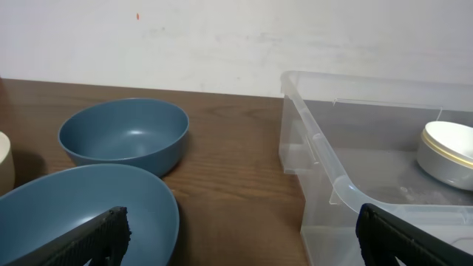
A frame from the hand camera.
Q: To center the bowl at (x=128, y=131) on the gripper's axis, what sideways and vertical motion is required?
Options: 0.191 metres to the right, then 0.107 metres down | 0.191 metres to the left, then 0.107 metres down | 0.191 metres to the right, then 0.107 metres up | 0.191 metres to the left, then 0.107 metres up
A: 0.191 metres to the left, then 0.107 metres down
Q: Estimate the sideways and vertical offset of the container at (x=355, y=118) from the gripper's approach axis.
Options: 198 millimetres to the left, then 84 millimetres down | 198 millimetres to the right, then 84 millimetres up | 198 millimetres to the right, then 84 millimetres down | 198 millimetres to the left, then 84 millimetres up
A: 198 millimetres to the right, then 84 millimetres down
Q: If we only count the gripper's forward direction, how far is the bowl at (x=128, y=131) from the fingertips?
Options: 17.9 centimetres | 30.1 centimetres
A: 30.1 centimetres
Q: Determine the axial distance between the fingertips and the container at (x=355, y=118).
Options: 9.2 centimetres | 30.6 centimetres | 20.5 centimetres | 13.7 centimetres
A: 30.6 centimetres
